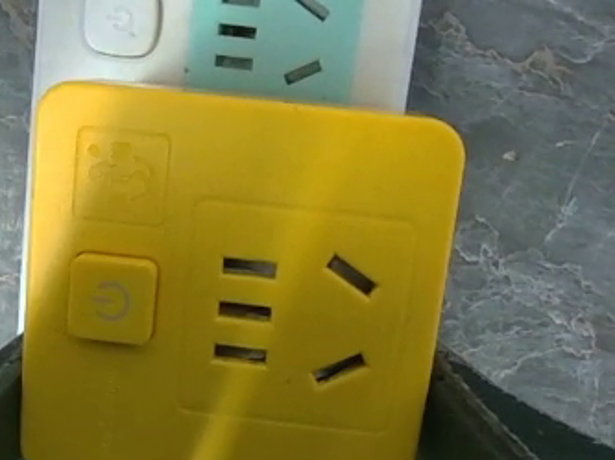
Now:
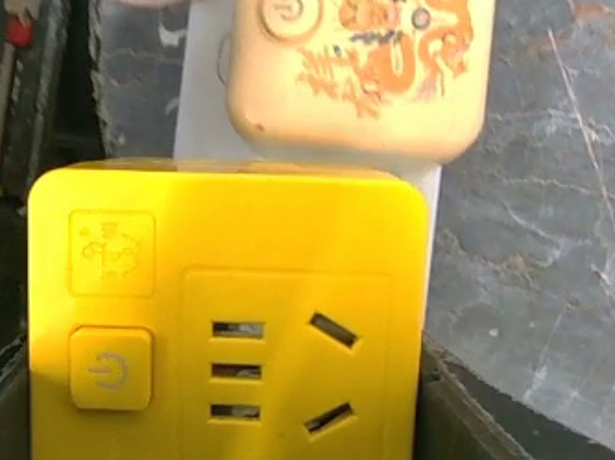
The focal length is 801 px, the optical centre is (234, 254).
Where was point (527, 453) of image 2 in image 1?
on the gripper
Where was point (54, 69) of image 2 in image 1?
moved
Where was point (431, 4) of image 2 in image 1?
out of view
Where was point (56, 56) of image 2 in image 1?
moved
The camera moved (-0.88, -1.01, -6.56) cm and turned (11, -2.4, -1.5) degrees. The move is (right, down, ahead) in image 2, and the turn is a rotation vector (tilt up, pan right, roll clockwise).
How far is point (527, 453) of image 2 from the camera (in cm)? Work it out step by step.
Same point in image 1: it moves with the camera, so can't triangulate
Estimated depth ≈ 8.8 cm
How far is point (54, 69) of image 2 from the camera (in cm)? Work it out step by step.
Same point in image 1: it moved, so can't triangulate
Estimated depth ≈ 15.0 cm
